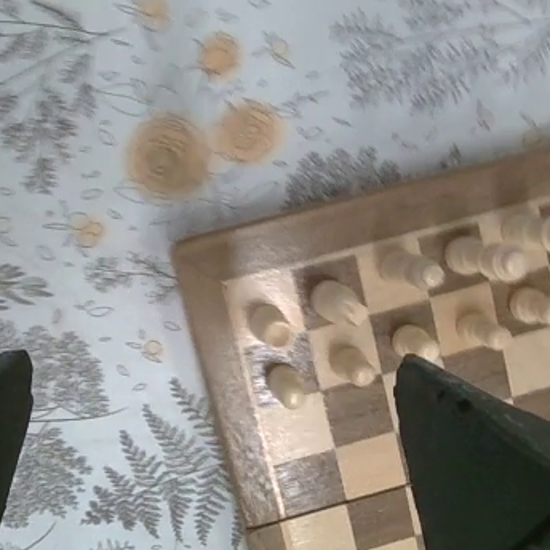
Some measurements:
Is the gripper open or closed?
The gripper is open.
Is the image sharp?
No, it's a bit soft and grainy.
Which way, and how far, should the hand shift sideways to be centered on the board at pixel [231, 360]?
0.008 meters to the right.
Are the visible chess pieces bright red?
No, they're pale cream.
